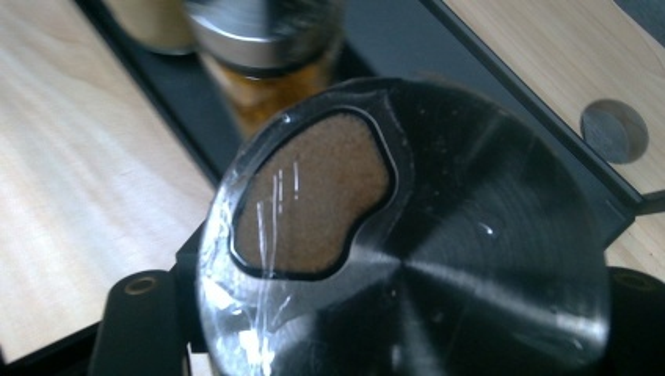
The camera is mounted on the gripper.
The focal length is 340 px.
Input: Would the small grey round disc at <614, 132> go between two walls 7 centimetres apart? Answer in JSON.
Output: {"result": true}
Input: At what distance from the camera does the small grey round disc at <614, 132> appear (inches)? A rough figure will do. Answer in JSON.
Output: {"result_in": 10}
